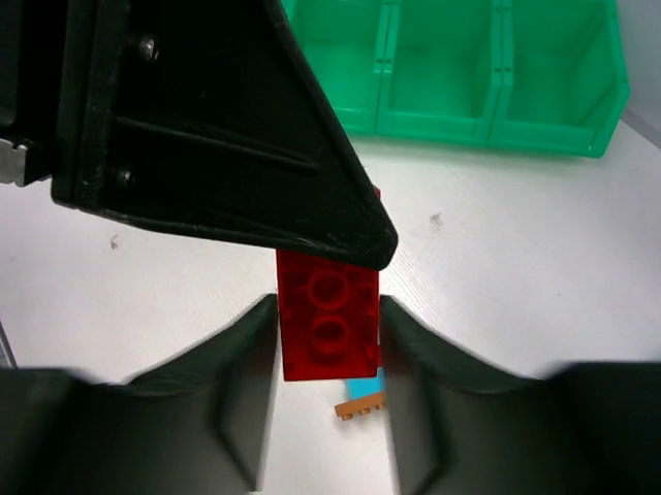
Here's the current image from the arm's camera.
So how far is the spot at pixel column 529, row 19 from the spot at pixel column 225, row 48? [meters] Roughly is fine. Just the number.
0.50
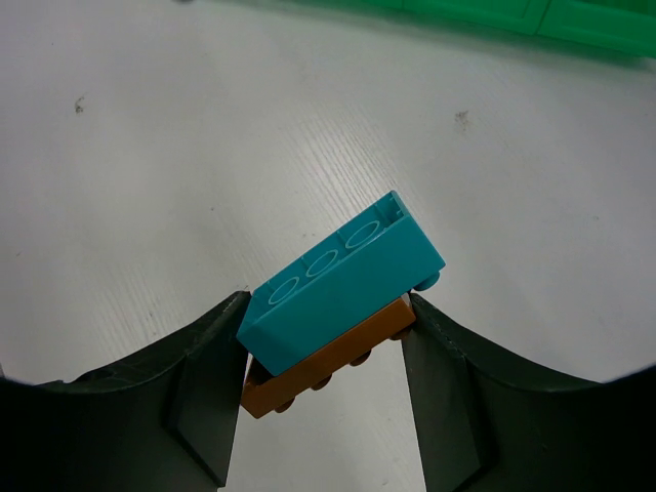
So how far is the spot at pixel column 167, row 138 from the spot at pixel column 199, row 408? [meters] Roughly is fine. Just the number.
0.33
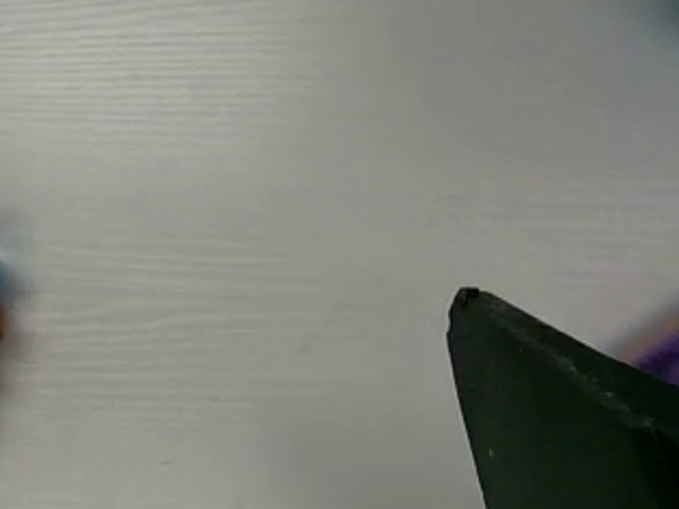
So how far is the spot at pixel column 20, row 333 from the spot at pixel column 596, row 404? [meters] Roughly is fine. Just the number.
0.25
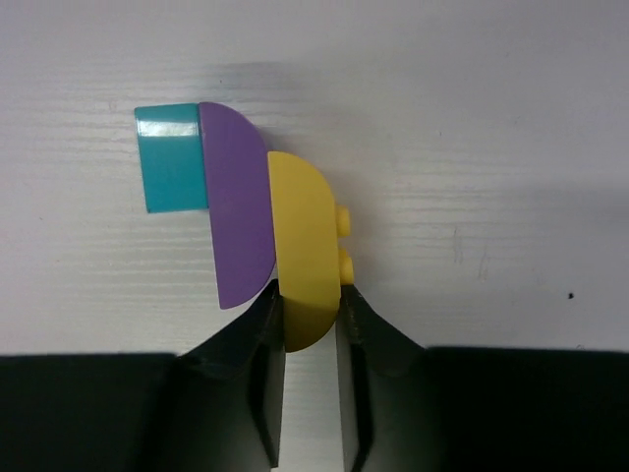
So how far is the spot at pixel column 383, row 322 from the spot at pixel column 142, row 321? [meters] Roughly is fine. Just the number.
0.11
